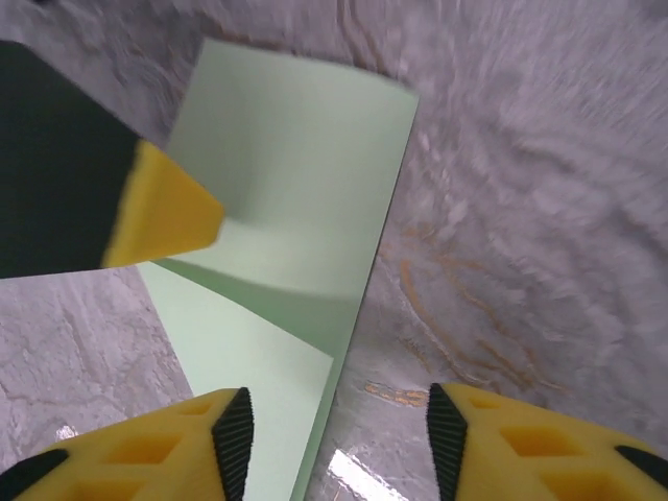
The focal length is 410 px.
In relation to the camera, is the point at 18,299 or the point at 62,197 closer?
the point at 62,197

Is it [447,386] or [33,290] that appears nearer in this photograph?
[447,386]

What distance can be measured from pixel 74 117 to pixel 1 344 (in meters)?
0.20

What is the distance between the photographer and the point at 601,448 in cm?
6.2

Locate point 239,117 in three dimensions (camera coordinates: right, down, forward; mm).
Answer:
(-45, -63, 192)

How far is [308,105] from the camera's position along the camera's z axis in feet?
0.59

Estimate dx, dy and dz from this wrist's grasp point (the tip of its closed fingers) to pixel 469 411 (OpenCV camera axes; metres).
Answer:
(0.024, -0.006, -0.018)

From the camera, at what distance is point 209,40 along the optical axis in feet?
0.67

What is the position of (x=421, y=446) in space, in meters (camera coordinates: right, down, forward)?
(0.031, 0.071, 0.146)

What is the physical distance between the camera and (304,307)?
169mm

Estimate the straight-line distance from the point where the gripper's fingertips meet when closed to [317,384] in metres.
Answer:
0.07

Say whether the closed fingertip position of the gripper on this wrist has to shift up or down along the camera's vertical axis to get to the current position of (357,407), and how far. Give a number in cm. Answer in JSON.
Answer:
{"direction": "down", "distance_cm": 2.5}

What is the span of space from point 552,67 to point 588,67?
0.45 inches

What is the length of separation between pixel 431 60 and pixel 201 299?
0.468ft

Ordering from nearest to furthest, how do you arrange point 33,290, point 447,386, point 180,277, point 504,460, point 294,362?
point 504,460 → point 447,386 → point 294,362 → point 180,277 → point 33,290

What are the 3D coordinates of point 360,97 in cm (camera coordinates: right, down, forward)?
(1.1, -6.5, 17.2)

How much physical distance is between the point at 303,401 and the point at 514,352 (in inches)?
3.24

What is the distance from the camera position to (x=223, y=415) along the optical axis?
7.5cm

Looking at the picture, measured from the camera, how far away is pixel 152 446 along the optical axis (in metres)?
0.07

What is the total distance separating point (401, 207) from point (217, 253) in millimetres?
86

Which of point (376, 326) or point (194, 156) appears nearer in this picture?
point (376, 326)

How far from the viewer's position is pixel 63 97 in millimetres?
98

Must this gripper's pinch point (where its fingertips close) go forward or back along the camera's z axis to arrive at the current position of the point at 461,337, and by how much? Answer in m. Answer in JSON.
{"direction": "forward", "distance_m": 0.053}

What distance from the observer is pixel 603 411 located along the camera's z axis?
12.9cm

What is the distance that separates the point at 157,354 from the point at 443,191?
149 millimetres

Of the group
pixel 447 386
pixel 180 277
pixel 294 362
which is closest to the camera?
pixel 447 386

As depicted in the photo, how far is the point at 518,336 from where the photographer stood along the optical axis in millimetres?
140
